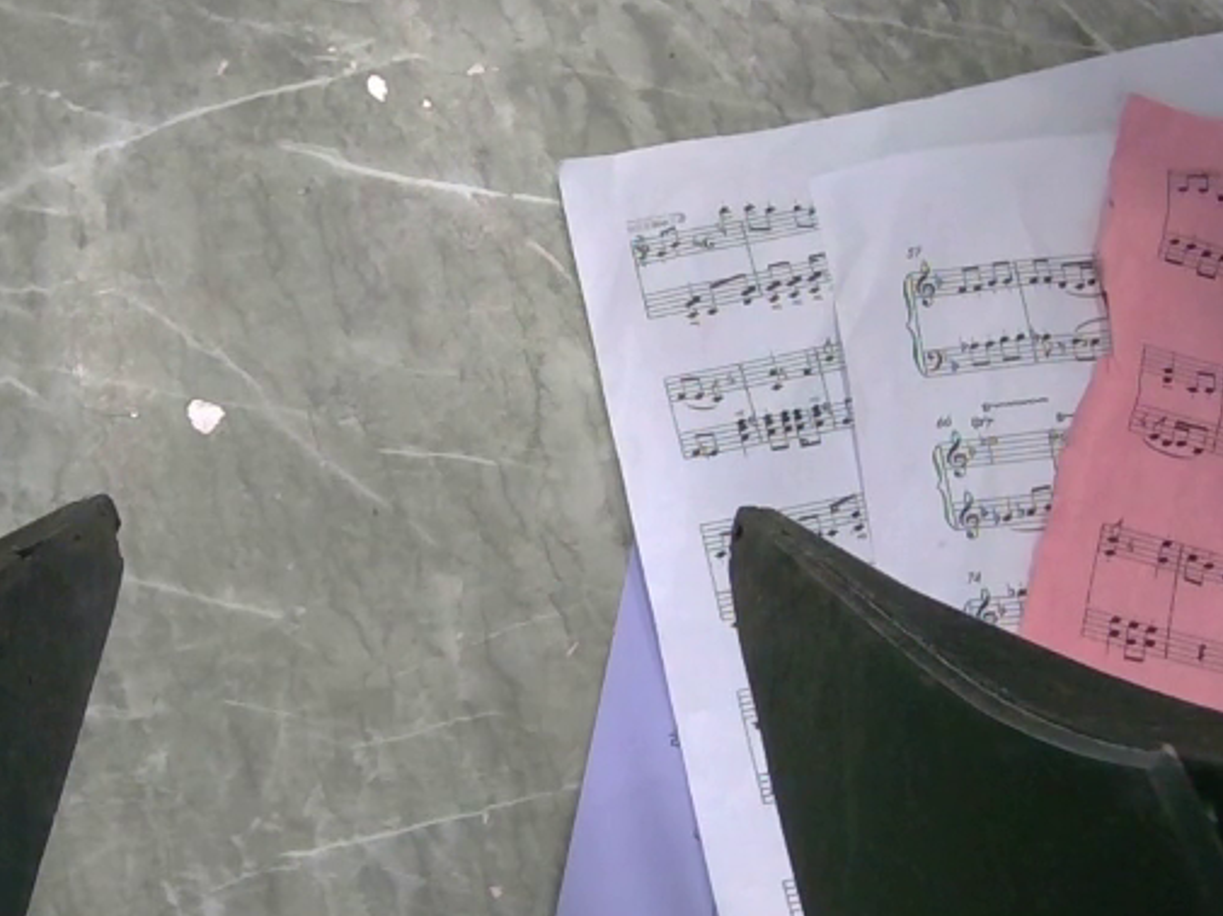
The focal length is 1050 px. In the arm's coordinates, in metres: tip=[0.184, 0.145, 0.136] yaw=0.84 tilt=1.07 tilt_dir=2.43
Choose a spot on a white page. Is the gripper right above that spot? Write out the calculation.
White page: pixel (962, 226)
Spot straight below the gripper: (454, 571)
Error right in the image ≈ 0.137 m
Error up in the image ≈ 0.092 m
Image right, in the arm's axes = (cos(yaw), sin(yaw)) = (cos(0.84), sin(0.84)) = (0.667, 0.745)
Image up, in the arm's axes = (-sin(yaw), cos(yaw)) = (-0.745, 0.667)
Move = error right × image right + error up × image up = 0.137 × (0.667, 0.745) + 0.092 × (-0.745, 0.667) = (0.023, 0.163) m
Goal = tip + move = (0.184, 0.145) + (0.023, 0.163) = (0.207, 0.308) m
Distance to move = √(0.023² + 0.163²) = 0.165 m
Lined up (within 0.02 m)? 0.165 ≥ 0.02, so no
